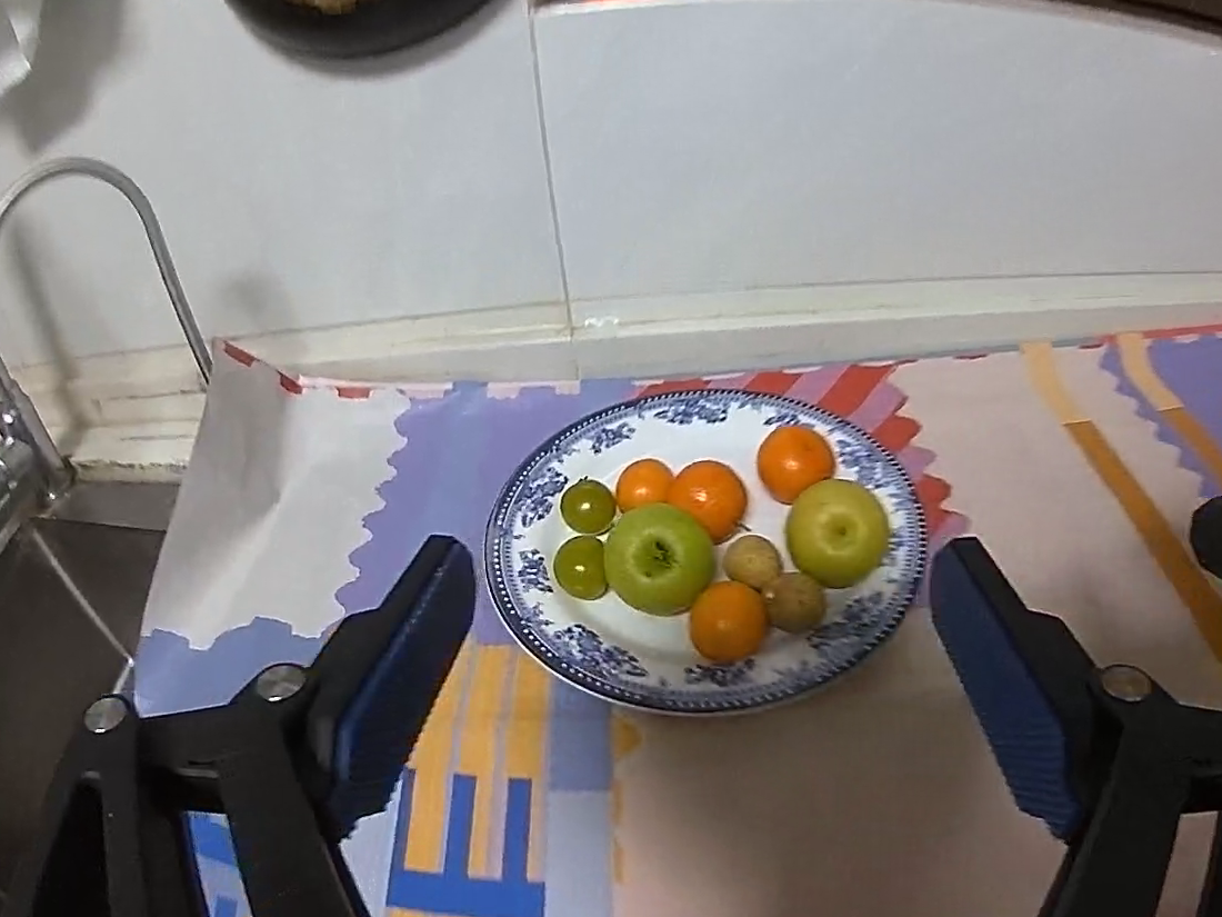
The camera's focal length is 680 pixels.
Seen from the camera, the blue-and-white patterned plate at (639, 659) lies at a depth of twenty-seven centimetres.
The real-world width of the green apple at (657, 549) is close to five centimetres.
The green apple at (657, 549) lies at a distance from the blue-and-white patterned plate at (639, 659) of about five centimetres.
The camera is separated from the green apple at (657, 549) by twenty-eight centimetres.
